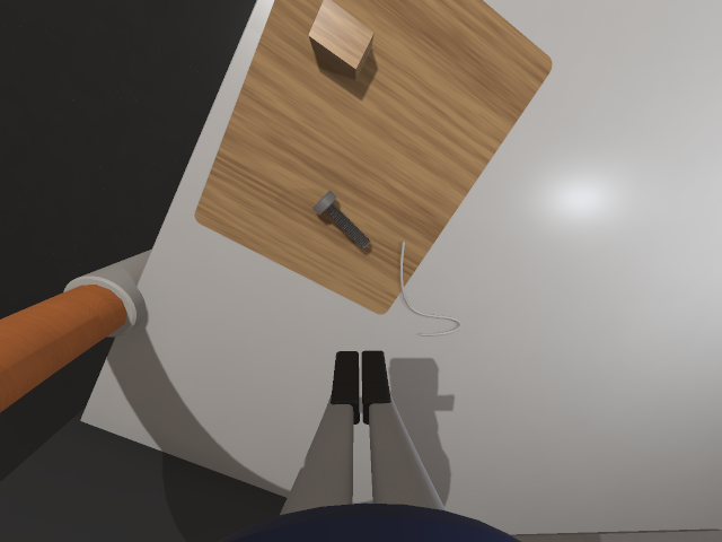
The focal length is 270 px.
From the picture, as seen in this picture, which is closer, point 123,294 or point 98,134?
point 123,294

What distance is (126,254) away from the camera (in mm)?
1036

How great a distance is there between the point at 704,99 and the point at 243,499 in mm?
867

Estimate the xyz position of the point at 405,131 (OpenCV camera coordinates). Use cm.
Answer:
(5.1, -16.0, 31.3)

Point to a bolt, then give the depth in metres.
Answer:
(341, 219), 0.326 metres

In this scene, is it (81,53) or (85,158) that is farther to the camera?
(85,158)

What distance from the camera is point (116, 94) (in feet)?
2.824

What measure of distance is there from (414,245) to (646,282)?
344 millimetres

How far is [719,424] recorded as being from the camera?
492 mm

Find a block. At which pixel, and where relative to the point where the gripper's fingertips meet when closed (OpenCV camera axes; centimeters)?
(341, 38), offset (-1.8, -25.3, 14.8)

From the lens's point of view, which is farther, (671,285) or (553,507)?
(553,507)

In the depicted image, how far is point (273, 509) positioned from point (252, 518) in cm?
4.1

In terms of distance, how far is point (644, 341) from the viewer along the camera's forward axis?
42.5cm

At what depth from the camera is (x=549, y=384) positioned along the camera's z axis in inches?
17.65

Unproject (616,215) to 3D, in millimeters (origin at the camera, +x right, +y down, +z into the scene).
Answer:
(333, -73, 355)

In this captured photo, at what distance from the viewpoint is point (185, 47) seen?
2.710 feet

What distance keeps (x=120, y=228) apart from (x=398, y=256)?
3.746 feet

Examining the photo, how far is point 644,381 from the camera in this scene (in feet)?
1.483

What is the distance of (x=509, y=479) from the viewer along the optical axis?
0.525m
